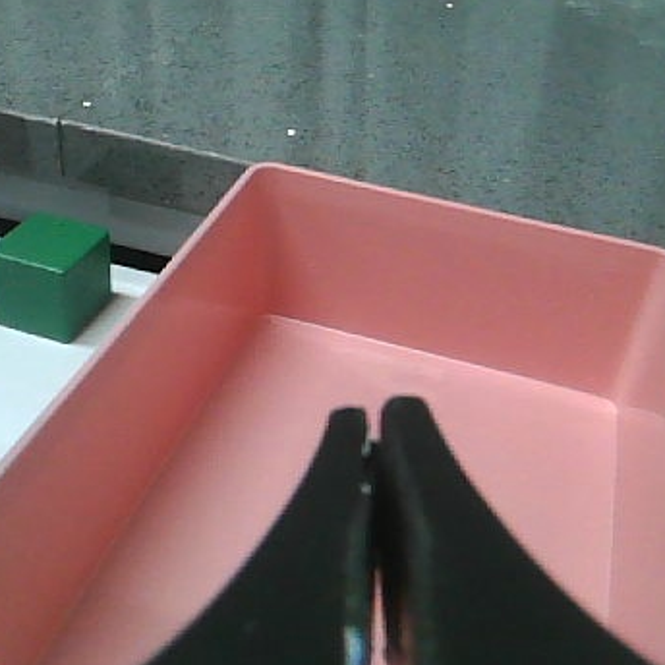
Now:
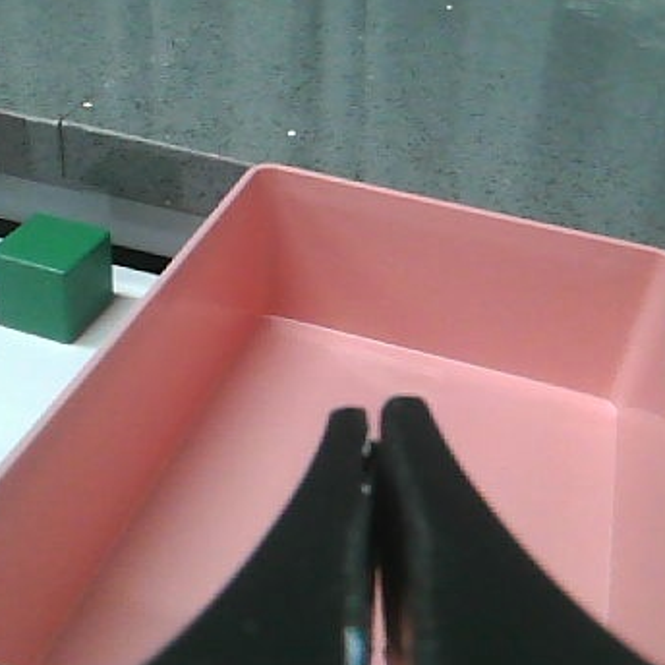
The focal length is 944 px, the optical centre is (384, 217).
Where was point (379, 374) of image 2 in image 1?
[380, 373]
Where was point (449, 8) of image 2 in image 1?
[449, 7]
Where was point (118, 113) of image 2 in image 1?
[117, 111]
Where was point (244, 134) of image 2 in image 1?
[244, 133]
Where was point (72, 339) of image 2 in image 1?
[71, 338]
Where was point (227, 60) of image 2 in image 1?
[226, 59]
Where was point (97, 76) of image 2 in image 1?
[96, 75]
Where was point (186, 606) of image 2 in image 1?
[185, 606]
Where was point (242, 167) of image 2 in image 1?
[241, 166]
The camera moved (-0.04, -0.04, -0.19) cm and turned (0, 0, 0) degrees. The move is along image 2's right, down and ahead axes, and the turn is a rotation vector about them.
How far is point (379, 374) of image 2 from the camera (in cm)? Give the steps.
Match in image 1: (380, 373)
Lens distortion: small
Corrected for the turn = (380, 373) rotated by (0, 0, 0) degrees = (380, 373)
Shift in x = 380 − 379 = 1 px, too small to triangulate
Depth ≈ 52.9 cm
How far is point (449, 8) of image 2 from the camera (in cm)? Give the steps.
Match in image 1: (449, 7)
Lens distortion: small
Corrected for the turn = (449, 7) rotated by (0, 0, 0) degrees = (449, 7)
Shift in y = 7 − 8 = -1 px, too small to triangulate
Depth ≈ 80.0 cm
